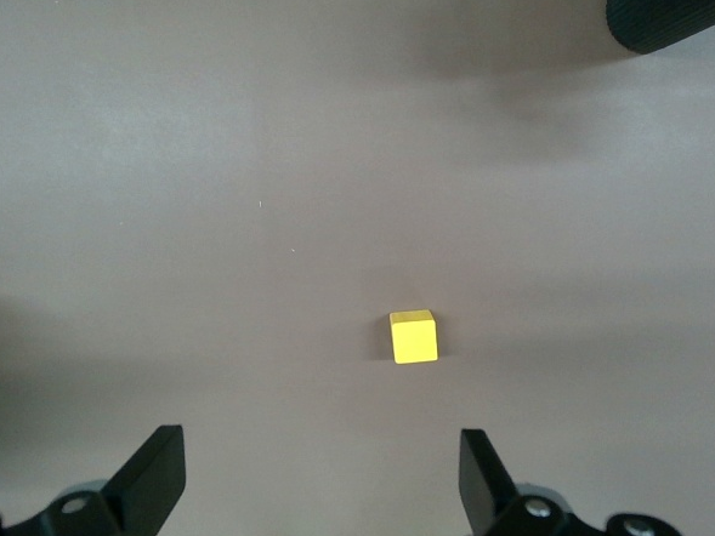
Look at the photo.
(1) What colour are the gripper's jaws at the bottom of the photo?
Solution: The gripper's jaws are black.
(2) Estimate the distance from the camera to the point at <379, 232>. (Unit: mm) Roughly is fine. Digits only.
Solution: 569
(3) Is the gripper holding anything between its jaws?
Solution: No, it's not.
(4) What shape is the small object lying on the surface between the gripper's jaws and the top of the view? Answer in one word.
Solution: Cube
(5) Along the viewing direction, how far away is the block at <414, 336>, in mm? Roughly is fine. Digits only.
Solution: 539
